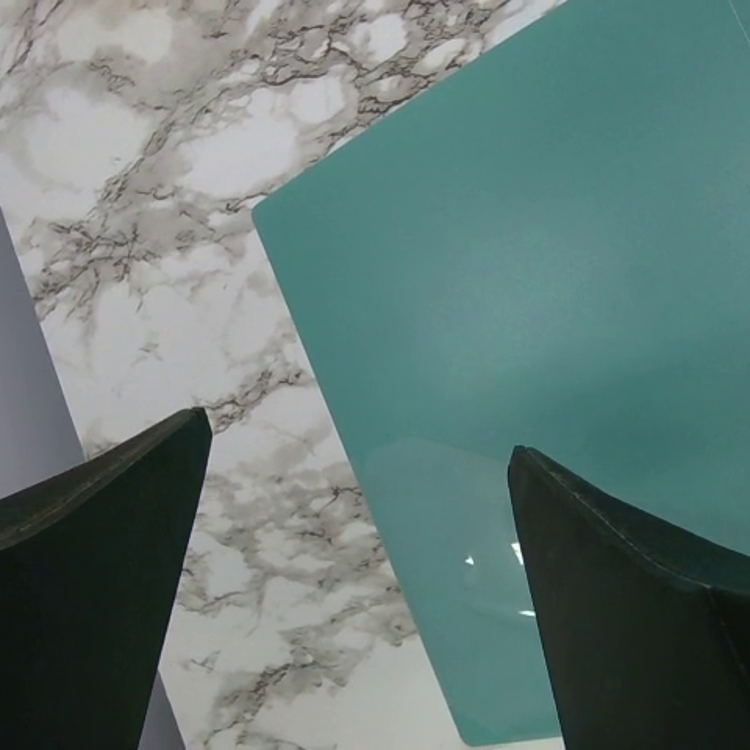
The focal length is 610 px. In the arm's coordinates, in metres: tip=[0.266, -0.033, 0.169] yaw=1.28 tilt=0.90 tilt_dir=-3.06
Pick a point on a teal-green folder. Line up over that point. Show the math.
Teal-green folder: pixel (594, 257)
Spot straight below the gripper: (500, 404)
Gap right in the picture ≈ 0.042 m
Gap up in the picture ≈ 0.066 m
Picture right, in the arm's axes = (cos(yaw), sin(yaw)) = (cos(1.28), sin(1.28)) = (0.287, 0.958)
Picture up, in the arm's axes = (-sin(yaw), cos(yaw)) = (-0.958, 0.287)
Move = gap right · picture right + gap up · picture up = 0.042 · (0.287, 0.958) + 0.066 · (-0.958, 0.287) = (-0.051, 0.059) m
Goal = tip + move = (0.266, -0.033) + (-0.051, 0.059) = (0.215, 0.026) m
Length of the move = √((-0.051)² + 0.059²) = 0.078 m
Already lined up (within 0.02 m)? 0.078 ≥ 0.02, so no
